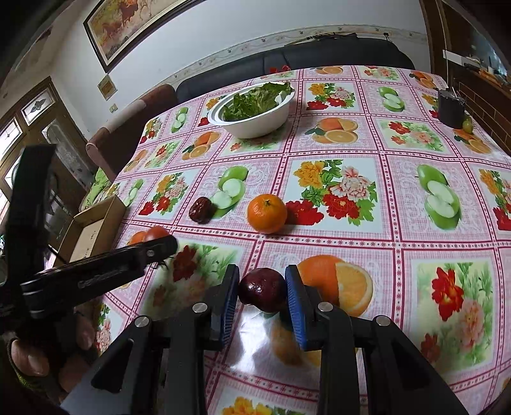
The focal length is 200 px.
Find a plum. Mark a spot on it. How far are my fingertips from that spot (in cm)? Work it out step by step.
Where the fingertips would meet: pixel (262, 273), depth ≈ 12.9 cm
Plum: pixel (262, 290), depth ≈ 10.5 cm
Ahead = object depth - fingertip depth = 10.5 - 12.9 = -2.4 cm
Right of the fingertips ≈ 0.0 cm
Down from the fingertips ≈ 0.3 cm
Total distance = √(ahead² + right² + down²) = √((-2.4)² + 0.0² + 0.3²) = 2.4 cm
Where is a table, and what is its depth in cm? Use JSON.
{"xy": [396, 178], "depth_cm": 16.8}
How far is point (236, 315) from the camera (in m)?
0.142
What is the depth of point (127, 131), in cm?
110.2
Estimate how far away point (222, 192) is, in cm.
23.9
